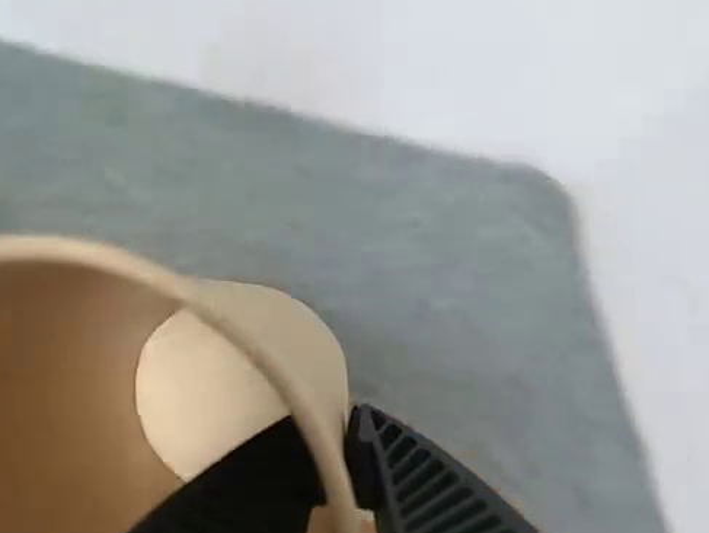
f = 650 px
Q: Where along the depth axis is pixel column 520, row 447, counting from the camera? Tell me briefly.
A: Somewhere near 470 millimetres.
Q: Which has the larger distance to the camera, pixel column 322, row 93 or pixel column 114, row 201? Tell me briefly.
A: It's pixel column 322, row 93.
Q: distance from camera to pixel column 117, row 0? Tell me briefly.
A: About 489 millimetres.
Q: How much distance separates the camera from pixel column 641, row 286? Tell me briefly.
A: Looks like 574 millimetres.
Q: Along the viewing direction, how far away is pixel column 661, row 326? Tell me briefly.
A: That's 547 millimetres.
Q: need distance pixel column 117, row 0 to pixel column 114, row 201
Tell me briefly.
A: roughly 148 millimetres
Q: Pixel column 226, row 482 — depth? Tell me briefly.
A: That's 104 millimetres.
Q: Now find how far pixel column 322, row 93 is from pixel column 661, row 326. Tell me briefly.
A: Estimated: 354 millimetres.
